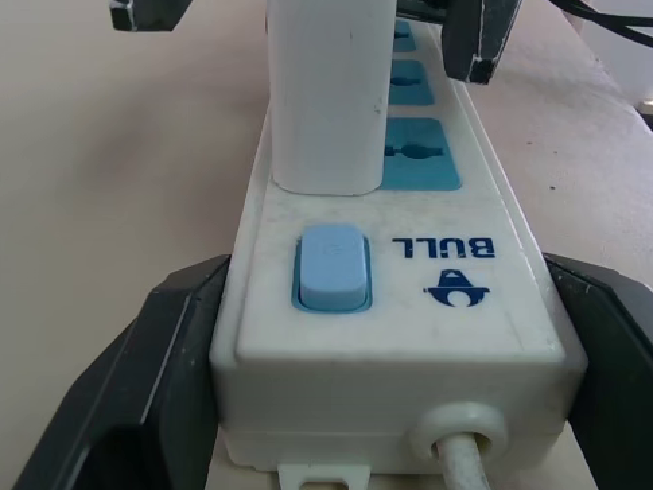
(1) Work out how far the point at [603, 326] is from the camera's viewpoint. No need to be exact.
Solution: 8 centimeters.
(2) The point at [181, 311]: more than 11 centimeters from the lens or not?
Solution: No.
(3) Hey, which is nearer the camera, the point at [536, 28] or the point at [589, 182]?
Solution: The point at [589, 182].
